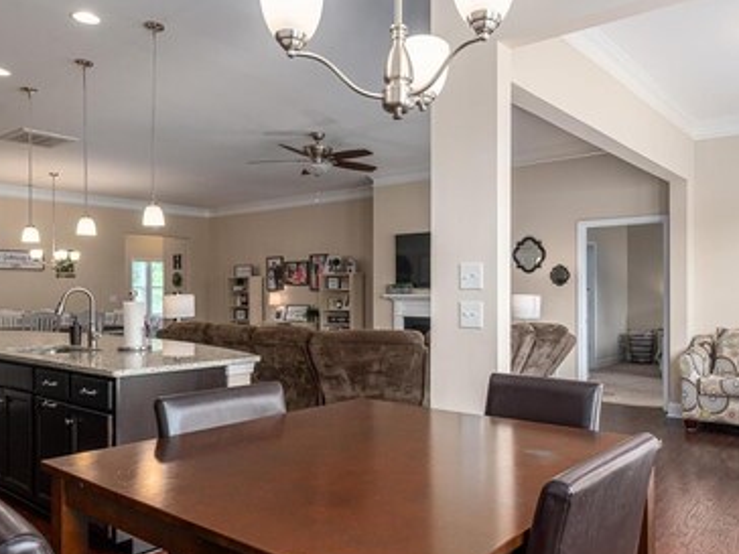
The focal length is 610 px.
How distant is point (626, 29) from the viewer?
12.7 ft

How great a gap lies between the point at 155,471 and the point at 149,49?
12.5 feet

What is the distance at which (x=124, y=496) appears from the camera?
124cm

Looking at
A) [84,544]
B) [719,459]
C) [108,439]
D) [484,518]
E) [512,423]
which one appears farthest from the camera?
[719,459]

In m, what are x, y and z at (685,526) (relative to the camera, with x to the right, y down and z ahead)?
(1.67, 1.32, 3.07)

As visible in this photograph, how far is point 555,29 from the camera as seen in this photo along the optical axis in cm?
273

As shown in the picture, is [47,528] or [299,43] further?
[47,528]

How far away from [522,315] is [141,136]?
4571 millimetres

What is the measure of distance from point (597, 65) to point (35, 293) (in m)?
9.08

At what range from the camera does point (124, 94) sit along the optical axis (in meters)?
5.47

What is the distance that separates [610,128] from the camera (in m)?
4.37

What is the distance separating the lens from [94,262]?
1068 cm

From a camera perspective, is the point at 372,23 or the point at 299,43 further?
the point at 372,23

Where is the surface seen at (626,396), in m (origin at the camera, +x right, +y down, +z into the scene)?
(3.07, 1.43, 7.02)

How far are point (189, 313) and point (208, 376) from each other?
1.73 m

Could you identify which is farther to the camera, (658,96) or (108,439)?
(658,96)

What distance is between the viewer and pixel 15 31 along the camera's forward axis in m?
4.22

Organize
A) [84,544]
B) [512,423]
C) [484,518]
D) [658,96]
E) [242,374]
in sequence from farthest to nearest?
[658,96] → [242,374] → [512,423] → [84,544] → [484,518]

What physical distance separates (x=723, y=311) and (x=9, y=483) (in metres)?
5.98

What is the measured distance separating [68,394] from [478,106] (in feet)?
8.15

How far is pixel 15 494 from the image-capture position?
12.0ft

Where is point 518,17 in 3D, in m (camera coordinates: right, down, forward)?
(0.69, -1.18, 2.78)

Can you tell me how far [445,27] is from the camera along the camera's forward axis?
293 centimetres
